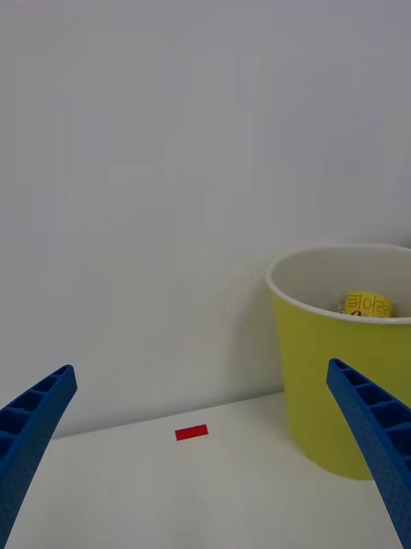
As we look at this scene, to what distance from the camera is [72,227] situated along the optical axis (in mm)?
390

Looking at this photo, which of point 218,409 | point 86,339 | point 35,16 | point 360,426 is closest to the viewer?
point 360,426

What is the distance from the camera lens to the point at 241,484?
400mm

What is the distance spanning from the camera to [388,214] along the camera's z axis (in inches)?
18.11

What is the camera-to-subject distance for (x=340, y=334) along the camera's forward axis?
308 millimetres

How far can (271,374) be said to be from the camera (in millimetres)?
524

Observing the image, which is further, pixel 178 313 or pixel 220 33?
pixel 178 313

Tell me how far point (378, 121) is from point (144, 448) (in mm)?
526

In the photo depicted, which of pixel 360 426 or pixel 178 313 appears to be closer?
pixel 360 426

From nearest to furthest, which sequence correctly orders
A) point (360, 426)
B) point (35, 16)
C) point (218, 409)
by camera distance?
point (360, 426) → point (35, 16) → point (218, 409)

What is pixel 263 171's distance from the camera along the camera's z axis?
1.334 feet

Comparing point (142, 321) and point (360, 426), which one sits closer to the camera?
point (360, 426)

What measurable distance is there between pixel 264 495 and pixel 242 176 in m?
0.373

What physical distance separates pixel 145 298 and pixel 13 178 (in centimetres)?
20.2

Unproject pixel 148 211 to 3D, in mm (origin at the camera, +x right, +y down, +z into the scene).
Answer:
(-66, -77, 398)

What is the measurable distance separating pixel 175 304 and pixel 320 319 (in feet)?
0.663

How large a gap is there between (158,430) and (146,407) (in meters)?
0.038

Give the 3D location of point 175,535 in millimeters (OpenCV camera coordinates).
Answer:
(-30, 275, 353)

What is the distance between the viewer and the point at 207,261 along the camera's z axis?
1.430 feet

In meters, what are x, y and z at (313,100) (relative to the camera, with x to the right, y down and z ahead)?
(0.129, -0.206, 0.393)

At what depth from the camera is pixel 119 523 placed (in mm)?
371

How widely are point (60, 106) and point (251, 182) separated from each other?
0.738ft

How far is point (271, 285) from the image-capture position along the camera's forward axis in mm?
369
